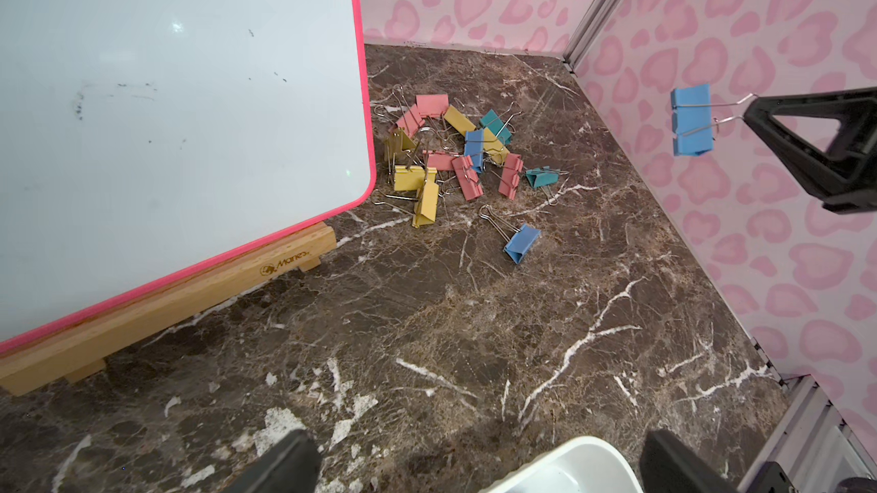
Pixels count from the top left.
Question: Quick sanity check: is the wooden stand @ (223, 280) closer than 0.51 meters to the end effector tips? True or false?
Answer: True.

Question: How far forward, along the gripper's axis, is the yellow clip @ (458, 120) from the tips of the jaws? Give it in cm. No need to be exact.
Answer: Only counting the approach direction, the yellow clip @ (458, 120) is forward of the fingertip plane by 44 centimeters.

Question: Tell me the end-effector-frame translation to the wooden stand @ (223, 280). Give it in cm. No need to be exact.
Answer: In the end effector's own frame, reaching the wooden stand @ (223, 280) takes a move of 18 centimeters to the left, 4 centimeters down and 14 centimeters forward.

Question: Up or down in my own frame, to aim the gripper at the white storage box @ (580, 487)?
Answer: For pointing at the white storage box @ (580, 487), the required vertical shift in the tool frame is down.

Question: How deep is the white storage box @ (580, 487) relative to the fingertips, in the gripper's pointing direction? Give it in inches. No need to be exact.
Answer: The gripper's remaining advance to be level with the white storage box @ (580, 487) is 5 inches.

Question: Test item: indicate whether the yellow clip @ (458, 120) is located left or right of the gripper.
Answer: Relative to the gripper, the yellow clip @ (458, 120) is on the left.

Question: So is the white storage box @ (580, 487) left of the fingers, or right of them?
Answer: From the hand's current position, the white storage box @ (580, 487) is to the right.

